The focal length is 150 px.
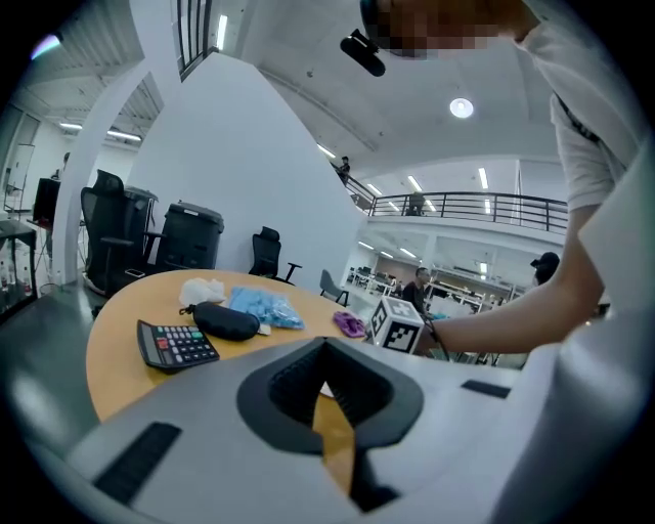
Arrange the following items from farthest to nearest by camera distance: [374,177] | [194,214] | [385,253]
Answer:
[385,253]
[374,177]
[194,214]

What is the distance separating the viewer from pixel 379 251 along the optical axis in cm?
542.4

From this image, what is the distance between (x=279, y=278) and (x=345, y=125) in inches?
181.49

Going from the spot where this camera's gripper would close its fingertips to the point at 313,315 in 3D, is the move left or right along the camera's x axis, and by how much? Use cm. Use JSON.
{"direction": "left", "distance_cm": 6.4}

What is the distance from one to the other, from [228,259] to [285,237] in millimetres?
925

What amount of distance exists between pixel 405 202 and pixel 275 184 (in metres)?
3.711

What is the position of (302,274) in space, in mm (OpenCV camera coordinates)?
(-450, 244, 2841)

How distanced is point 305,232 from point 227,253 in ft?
4.324

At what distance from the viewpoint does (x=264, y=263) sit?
6.549ft

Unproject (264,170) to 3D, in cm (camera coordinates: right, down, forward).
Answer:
(-89.6, -132.3, 195.6)

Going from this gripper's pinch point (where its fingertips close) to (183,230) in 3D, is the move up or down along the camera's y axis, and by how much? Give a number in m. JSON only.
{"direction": "up", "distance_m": 0.334}

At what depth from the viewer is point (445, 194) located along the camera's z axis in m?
3.376

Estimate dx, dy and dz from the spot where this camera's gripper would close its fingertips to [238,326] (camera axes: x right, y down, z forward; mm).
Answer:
(-208, 96, 200)

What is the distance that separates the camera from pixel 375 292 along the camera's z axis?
4955 millimetres

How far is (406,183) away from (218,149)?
493.5 centimetres

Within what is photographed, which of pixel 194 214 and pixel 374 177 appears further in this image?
pixel 374 177

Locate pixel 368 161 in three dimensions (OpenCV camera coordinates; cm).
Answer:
(137.9, -328.5, 442.5)

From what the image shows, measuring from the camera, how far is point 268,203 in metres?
2.133

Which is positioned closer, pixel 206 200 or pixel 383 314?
pixel 383 314

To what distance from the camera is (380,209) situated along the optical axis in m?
4.899

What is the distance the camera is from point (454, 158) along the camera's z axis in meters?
2.940

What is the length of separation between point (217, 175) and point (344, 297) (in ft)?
7.789

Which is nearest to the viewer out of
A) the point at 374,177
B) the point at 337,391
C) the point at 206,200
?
the point at 337,391

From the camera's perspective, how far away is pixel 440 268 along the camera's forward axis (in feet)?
12.405

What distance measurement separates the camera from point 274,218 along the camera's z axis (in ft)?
7.401

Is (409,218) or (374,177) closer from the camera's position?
(409,218)

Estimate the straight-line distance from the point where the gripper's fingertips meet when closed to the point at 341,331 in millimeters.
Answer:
526
